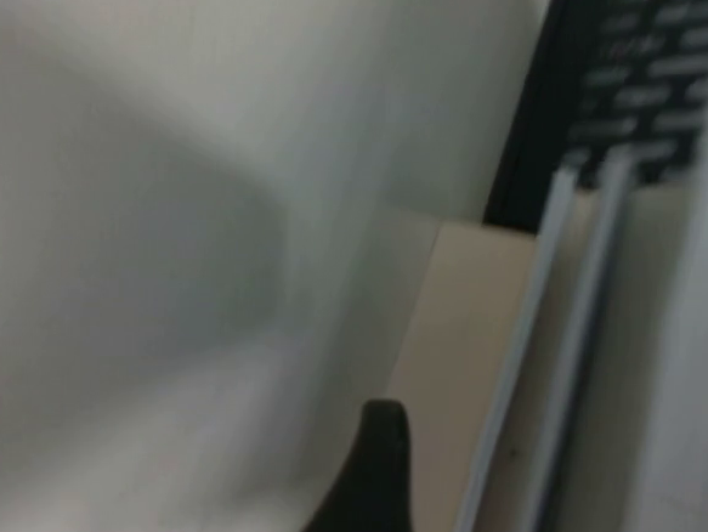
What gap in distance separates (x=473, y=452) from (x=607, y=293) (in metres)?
0.059

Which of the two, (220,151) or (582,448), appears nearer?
(220,151)

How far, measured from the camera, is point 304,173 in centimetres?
15.8

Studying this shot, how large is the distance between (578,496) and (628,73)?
0.200m

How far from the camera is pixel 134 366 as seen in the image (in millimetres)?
119

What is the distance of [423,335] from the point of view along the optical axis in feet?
0.754

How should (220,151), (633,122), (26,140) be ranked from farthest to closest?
1. (633,122)
2. (220,151)
3. (26,140)

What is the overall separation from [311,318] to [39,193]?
8.8cm

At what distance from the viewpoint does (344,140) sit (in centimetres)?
17.3

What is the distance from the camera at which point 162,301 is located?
4.80 inches

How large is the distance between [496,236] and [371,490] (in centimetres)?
15.4

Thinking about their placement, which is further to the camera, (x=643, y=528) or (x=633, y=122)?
(x=633, y=122)

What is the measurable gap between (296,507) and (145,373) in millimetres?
86

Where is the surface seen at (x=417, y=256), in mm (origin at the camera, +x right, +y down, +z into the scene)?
(20, -3, 235)

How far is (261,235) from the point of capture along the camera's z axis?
14.7 cm

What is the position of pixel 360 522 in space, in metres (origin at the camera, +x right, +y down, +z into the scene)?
(0.001, 0.027, 0.077)

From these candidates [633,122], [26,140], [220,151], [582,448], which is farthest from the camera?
[633,122]

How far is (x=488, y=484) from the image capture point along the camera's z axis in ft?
0.645

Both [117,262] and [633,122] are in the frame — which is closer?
[117,262]

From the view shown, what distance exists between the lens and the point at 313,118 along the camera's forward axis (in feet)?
0.515

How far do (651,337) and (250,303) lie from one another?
0.328ft

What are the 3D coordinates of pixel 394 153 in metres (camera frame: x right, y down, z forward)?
(0.011, -0.031, 0.202)

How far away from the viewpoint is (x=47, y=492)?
10.8cm
